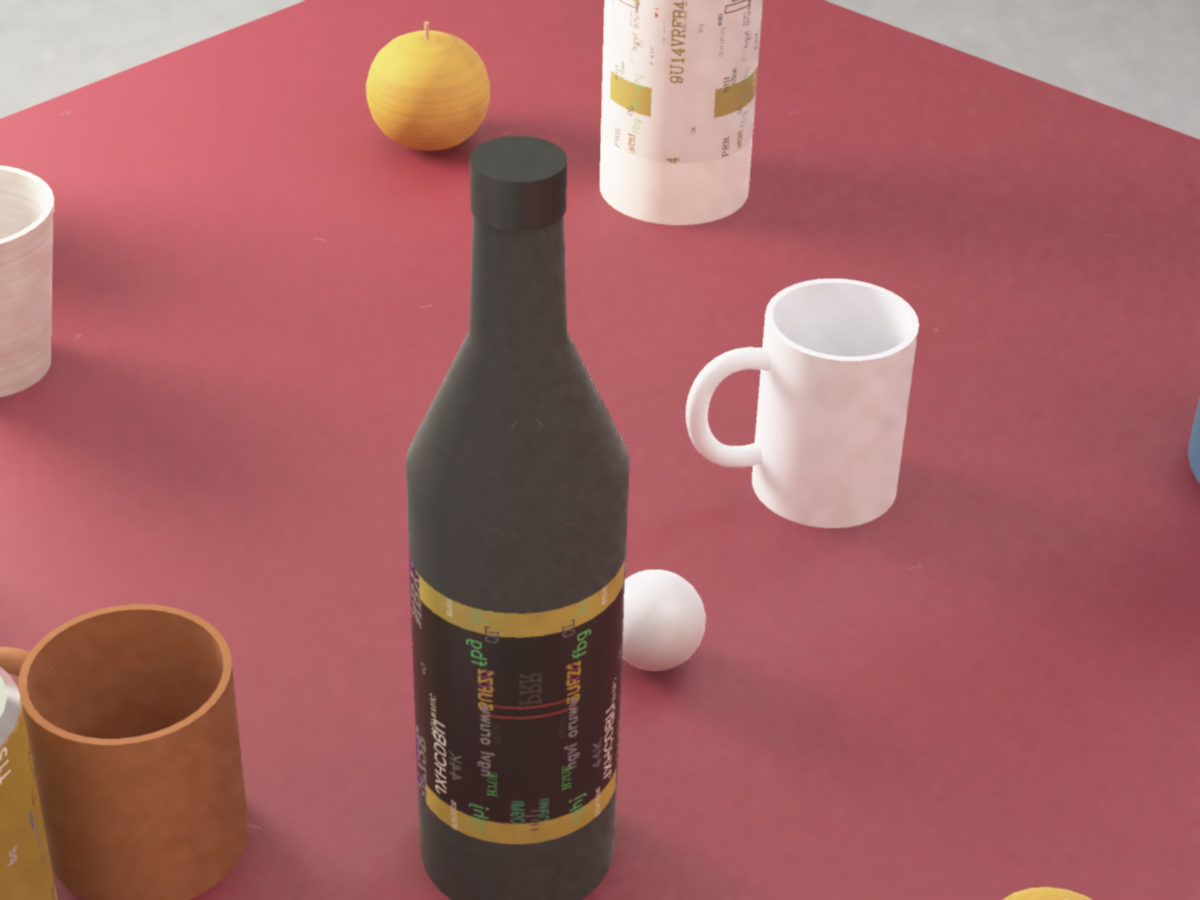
- Depth estimate for point x=659, y=213, please.
(1) 192.1 centimetres
(2) 301.9 centimetres
(3) 122.2 centimetres
- (3) 122.2 centimetres
- the depth at the bottle located at x=517, y=566?
(1) 70.0 centimetres
(2) 115.2 centimetres
- (1) 70.0 centimetres
- how far away is the mug located at x=821, y=402 from the camera in this shot
(1) 95.8 centimetres
(2) 145.3 centimetres
- (1) 95.8 centimetres
